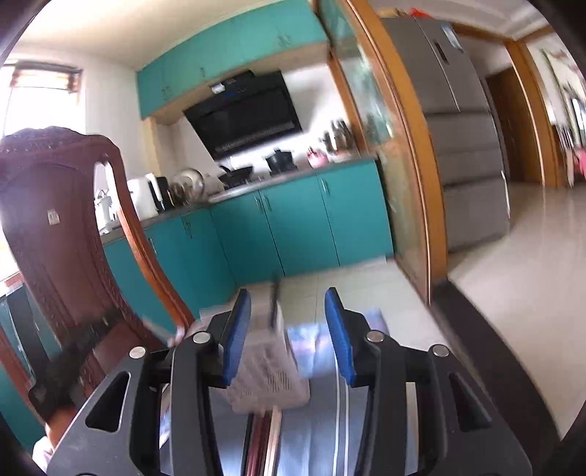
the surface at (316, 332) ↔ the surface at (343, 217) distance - 115 centimetres
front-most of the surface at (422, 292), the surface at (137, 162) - the surface at (422, 292)
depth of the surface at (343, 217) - 150 centimetres
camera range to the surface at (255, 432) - 26 centimetres
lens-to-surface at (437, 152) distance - 112 centimetres
